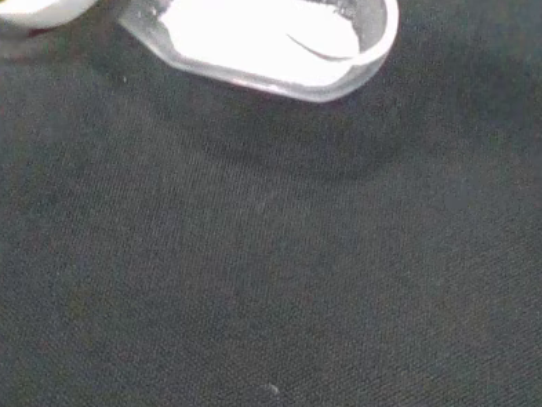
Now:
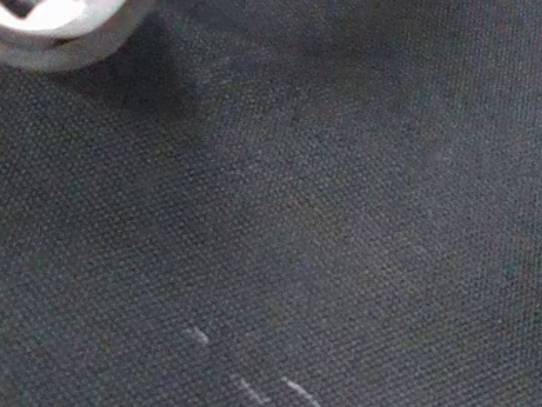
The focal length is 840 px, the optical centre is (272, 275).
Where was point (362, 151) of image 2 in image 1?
[371, 245]
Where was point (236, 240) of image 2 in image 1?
[290, 320]
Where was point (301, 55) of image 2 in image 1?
[323, 181]
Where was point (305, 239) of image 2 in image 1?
[336, 313]
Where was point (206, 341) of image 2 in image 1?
[276, 391]
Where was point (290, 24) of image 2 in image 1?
[314, 159]
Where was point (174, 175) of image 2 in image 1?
[245, 279]
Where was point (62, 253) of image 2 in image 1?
[179, 341]
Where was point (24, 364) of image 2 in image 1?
out of view
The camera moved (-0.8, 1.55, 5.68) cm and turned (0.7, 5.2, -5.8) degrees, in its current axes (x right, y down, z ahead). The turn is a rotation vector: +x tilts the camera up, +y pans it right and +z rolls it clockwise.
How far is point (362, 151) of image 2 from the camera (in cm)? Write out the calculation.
Same point in image 1: (371, 245)
Lens distortion: small
Without the rotation = (371, 245) rotated by (-0.7, -5.2, 5.8) degrees = (296, 262)
Parallax in y = 262 - 151 = 111 px
Pixels from centre = 262 - 275 = -13 px
Depth = (focal length * move down - pixels from centre * move ahead) / parallax = (840 * 1.55 - (-13) * 5.68) / 111 = (1302 - (-73.84)) / 111 = 1375.84 / 111 = 12.4 cm
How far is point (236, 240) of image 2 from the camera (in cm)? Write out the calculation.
Same point in image 1: (290, 320)
Lens distortion: small
Without the rotation = (290, 320) rotated by (-0.7, -5.2, 5.8) degrees = (209, 328)
Parallax in y = 328 - 240 = 88 px
Pixels from centre = 328 - 275 = 53 px
Depth = (focal length * move down - pixels from centre * move ahead) / parallax = (840 * 1.55 - 53 * 5.68) / 88 = (1302 - 301.04) / 88 = 1000.96 / 88 = 11.4 cm
